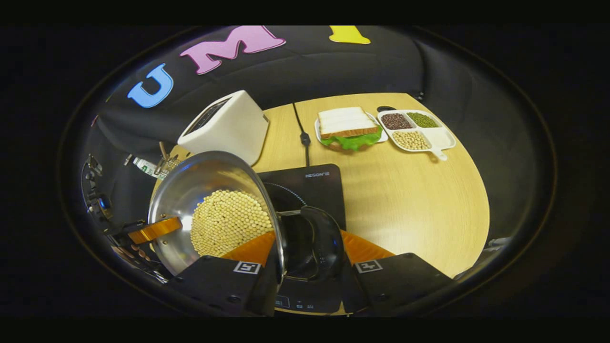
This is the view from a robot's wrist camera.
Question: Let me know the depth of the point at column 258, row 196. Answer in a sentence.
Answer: The camera is 7.2 inches from the point at column 258, row 196.

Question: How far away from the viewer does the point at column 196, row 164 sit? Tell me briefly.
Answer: 6.6 inches, roughly.

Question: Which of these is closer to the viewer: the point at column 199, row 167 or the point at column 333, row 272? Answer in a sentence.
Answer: The point at column 333, row 272 is nearer the lens.

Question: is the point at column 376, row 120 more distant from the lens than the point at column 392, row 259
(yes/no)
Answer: Yes

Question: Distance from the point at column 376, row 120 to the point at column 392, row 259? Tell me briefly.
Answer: Straight line: 12.2 inches.

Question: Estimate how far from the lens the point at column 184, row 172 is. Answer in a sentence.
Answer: The depth is 6.5 inches.

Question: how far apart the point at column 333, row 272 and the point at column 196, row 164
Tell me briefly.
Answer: Straight line: 9.0 inches.

